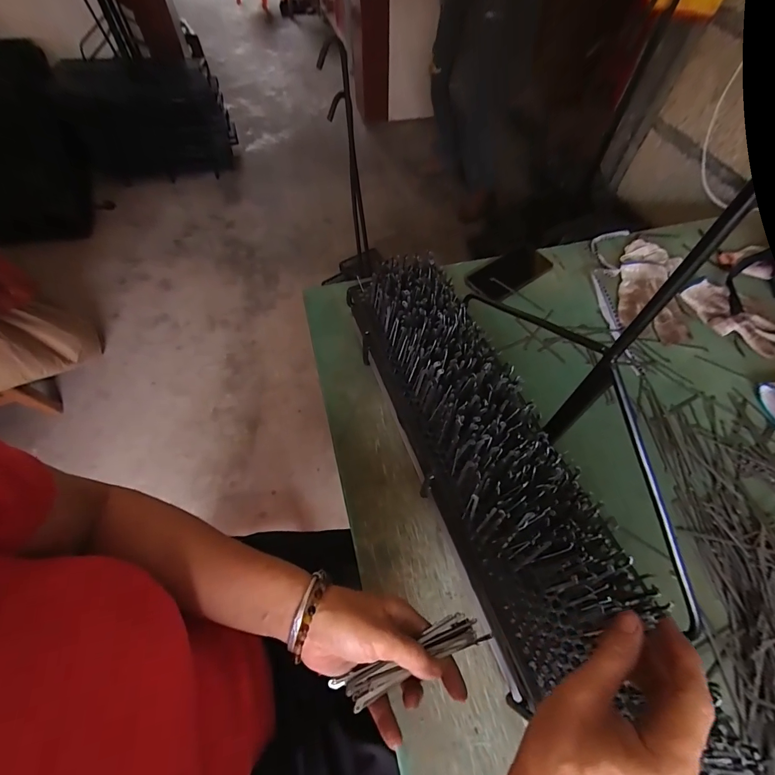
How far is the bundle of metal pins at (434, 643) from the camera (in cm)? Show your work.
Edges: (346, 695), (476, 621)
Real size across the line of sight ≈ 12.2 cm
Size in the image = √((476 − 346)² + (695 − 621)²) = 150 px
Focal length ≈ 370 px
Depth = focal length × real size / size in the image = 370 × 12.2 / 150 = 30.1 cm
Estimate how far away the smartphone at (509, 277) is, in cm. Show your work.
Edges: (476, 292), (541, 253)
Real size across the line of sight ≈ 13.8 cm
Size in the image = √((541 − 476)² + (292 − 253)²) = 76 px
Depth = focal length × real size / size in the image = 370 × 13.8 / 76 = 67.2 cm
